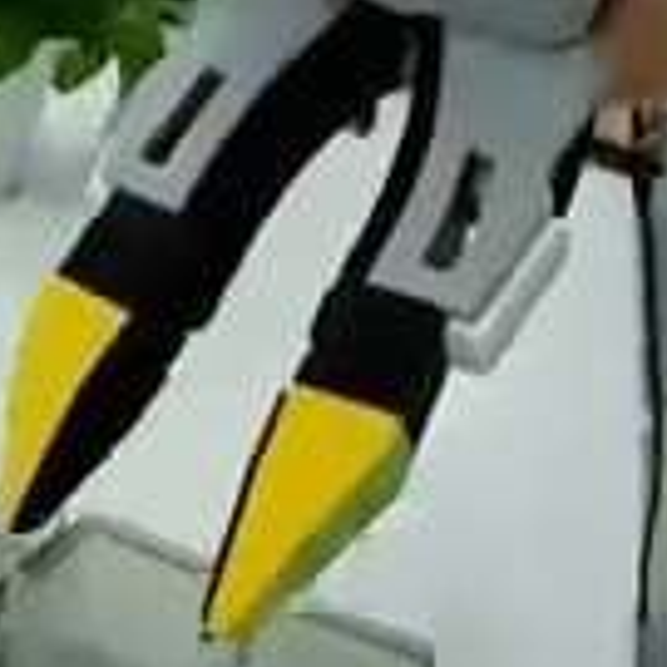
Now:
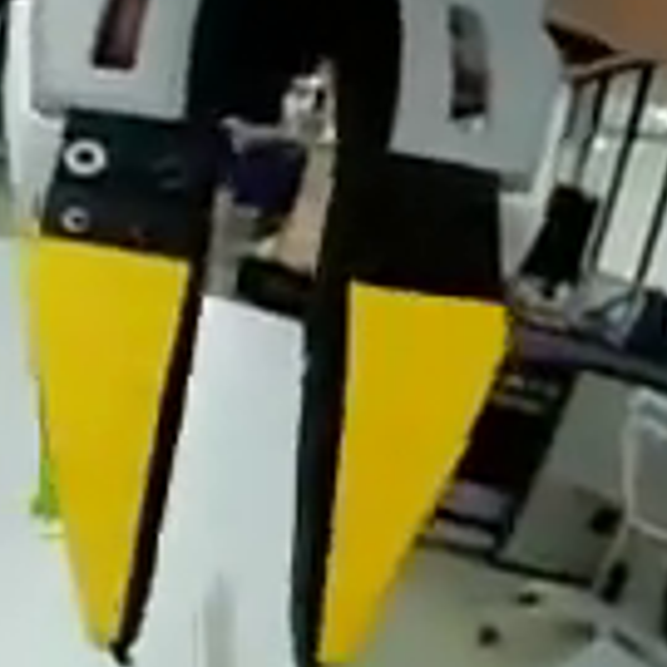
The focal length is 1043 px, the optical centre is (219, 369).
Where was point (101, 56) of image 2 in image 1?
moved
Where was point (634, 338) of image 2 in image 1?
out of view
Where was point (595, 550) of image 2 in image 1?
out of view
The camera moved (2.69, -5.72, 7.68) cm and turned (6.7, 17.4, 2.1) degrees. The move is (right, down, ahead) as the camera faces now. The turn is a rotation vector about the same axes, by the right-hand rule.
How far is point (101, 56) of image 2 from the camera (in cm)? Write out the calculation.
Match in image 1: it moved, so can't triangulate
Estimated depth ~ 14.4 cm
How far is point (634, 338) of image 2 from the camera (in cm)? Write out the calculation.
Match in image 1: out of view, so can't triangulate
Estimated depth ~ 304.8 cm
